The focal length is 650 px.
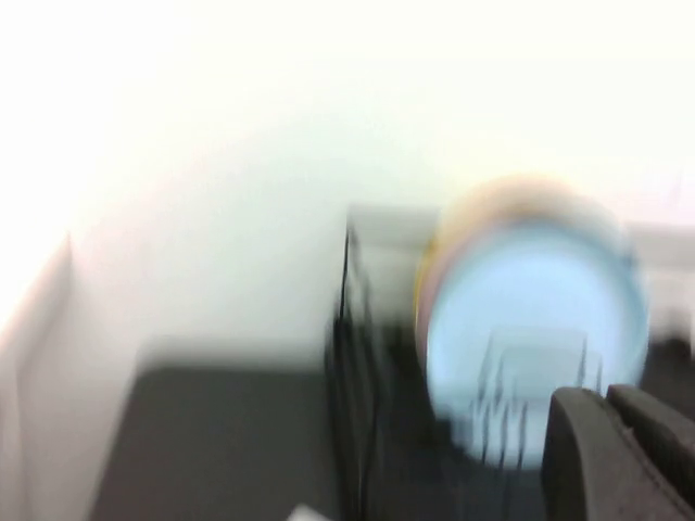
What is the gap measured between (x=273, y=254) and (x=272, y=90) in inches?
6.64

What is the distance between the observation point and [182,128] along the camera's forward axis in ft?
2.002

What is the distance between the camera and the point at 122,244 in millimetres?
662

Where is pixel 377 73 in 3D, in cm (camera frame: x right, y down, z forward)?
(3.1, -18.1, 60.7)

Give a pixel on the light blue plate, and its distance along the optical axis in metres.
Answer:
(532,315), 0.555 metres

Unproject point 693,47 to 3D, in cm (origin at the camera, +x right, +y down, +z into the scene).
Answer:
(33.3, -21.2, 62.8)

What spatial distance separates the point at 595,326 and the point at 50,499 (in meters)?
0.648

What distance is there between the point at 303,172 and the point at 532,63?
0.239m

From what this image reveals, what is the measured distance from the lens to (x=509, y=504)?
1.748ft

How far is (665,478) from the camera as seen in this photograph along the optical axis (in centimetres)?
8.5

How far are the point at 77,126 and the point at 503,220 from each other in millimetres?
388

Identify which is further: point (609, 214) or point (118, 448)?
point (609, 214)

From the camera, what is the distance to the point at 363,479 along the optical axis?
0.531m

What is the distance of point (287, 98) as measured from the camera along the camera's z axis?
1.996ft

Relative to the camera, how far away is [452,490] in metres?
0.541

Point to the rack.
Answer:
(353,359)

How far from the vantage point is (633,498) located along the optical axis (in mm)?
78

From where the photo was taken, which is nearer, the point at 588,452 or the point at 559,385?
the point at 588,452

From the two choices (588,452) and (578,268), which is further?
(578,268)
